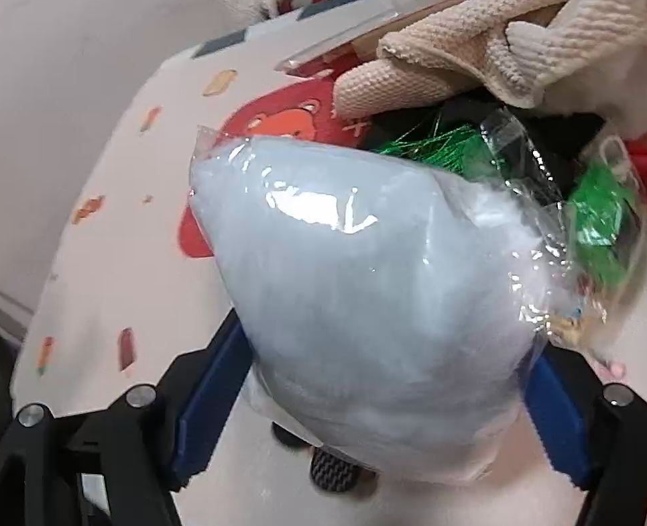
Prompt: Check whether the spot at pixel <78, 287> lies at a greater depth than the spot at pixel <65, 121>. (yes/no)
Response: no

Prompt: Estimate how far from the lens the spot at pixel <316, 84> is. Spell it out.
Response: thirty-four centimetres

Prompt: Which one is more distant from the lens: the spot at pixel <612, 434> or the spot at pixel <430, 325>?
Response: the spot at pixel <430, 325>

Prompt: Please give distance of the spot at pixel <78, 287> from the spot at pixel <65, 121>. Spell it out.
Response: seventy-five centimetres

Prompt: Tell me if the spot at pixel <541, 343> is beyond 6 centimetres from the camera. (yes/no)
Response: yes

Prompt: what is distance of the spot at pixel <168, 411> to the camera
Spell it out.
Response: eight centimetres

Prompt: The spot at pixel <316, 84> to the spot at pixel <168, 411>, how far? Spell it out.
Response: thirty-three centimetres

